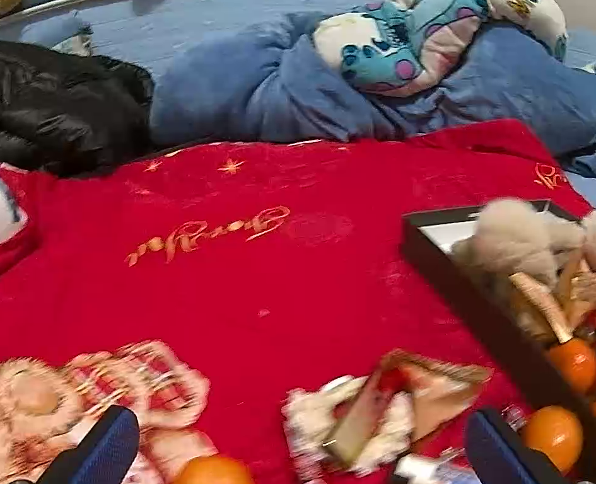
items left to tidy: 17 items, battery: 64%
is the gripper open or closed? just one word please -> open
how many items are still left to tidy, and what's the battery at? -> there are 17 items left to tidy and the battery is at 64%.
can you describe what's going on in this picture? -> a red blanket with gold lettering is spread out, with some fuzzy items and round orange things on it near the front. a dark box on the right holds something fluffy and beige. behind it all there's crumpled blue bedding, a cartoon-print fabric and a puffy black bundle.
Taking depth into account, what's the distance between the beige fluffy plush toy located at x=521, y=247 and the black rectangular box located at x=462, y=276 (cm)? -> 5.4
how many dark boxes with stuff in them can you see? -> there's one dark box with stuff in it.
